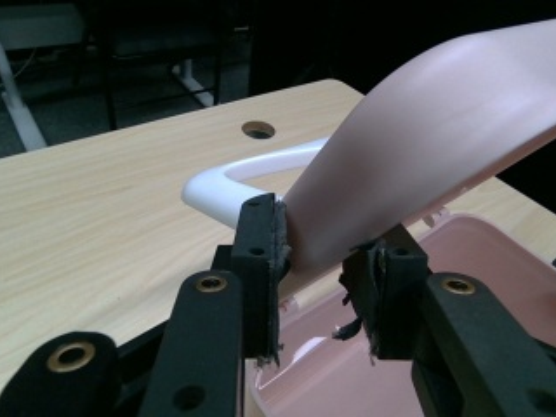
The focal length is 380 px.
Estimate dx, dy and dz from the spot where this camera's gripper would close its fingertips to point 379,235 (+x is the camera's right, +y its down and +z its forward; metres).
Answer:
(0.014, -0.001, -0.024)

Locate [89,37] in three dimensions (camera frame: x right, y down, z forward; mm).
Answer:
(-663, -603, 1322)

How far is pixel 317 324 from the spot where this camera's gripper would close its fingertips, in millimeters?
138

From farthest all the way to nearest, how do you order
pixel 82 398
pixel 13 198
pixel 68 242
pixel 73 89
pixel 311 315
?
pixel 73 89, pixel 13 198, pixel 68 242, pixel 311 315, pixel 82 398

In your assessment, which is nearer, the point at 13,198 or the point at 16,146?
the point at 13,198

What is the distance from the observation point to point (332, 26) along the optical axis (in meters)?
1.316

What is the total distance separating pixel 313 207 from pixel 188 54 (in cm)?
138.8

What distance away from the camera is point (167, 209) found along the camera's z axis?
41.7 centimetres

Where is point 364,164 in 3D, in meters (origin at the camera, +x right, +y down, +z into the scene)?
(0.019, -0.010, 0.083)

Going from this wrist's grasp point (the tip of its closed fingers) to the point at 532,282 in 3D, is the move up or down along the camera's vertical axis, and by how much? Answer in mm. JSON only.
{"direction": "down", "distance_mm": 45}

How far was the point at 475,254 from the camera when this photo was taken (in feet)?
0.949

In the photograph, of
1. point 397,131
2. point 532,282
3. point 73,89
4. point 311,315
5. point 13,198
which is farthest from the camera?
point 73,89

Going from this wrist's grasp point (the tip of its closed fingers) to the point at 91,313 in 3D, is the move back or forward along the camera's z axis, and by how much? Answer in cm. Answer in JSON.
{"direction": "forward", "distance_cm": 20.3}

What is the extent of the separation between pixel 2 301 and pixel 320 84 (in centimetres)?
59.0

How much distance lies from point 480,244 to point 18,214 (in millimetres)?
429

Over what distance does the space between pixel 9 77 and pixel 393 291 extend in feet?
5.913

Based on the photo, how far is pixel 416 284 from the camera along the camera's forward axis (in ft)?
0.258

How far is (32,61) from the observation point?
1785 millimetres

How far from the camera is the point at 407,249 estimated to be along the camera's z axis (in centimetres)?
8.1

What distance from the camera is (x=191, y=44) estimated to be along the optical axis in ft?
4.307

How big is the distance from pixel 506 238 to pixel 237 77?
204.9cm

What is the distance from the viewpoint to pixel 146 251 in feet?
1.219

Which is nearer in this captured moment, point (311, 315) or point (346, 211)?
point (346, 211)

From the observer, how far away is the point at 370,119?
0.081 meters

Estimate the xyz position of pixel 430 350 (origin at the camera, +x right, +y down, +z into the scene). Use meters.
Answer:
(0.030, 0.028, 0.075)

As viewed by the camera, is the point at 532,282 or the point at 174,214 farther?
the point at 174,214

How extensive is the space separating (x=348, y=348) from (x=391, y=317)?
26.2 cm
